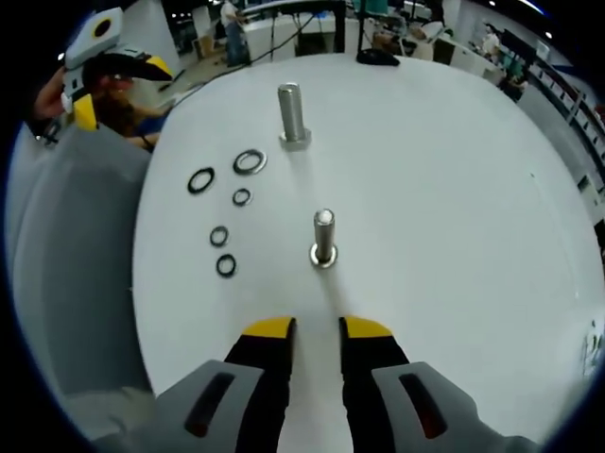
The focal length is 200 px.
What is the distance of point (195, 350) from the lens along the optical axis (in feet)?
0.378

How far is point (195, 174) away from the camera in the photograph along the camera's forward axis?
190mm

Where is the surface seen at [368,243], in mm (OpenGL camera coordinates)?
(44, -10, -143)

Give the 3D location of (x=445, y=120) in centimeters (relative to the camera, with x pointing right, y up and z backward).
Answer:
(20.5, 16.5, -21.4)

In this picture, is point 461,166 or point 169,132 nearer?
point 461,166

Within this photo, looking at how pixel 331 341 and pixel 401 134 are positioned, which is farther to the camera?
pixel 401 134

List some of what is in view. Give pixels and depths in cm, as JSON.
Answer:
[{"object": "small bolt", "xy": [323, 237], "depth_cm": 9.9}]

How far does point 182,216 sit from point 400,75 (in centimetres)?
45.2

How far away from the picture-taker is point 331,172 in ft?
0.574

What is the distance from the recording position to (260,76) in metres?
0.302

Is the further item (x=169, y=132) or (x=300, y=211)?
(x=169, y=132)

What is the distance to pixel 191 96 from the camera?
0.307m

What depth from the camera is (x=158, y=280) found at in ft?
0.462

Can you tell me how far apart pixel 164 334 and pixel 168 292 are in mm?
38

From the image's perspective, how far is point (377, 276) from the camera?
133 mm

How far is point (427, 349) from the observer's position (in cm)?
10.5

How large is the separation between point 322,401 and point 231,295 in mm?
100

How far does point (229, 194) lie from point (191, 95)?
35.1cm
